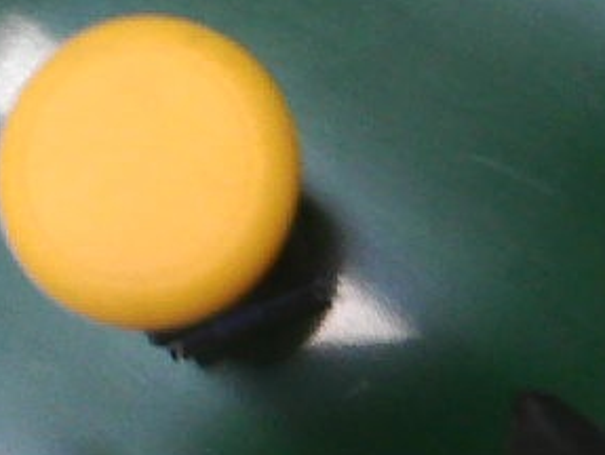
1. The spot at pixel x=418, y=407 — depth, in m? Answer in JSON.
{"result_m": 0.191}
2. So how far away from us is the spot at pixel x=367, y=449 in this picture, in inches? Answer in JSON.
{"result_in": 7.5}
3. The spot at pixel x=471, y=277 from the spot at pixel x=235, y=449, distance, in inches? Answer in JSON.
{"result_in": 2.1}
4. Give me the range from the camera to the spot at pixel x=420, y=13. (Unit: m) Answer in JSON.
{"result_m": 0.202}
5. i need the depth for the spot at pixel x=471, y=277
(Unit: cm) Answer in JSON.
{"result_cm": 19.4}
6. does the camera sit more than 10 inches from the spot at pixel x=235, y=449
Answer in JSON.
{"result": false}
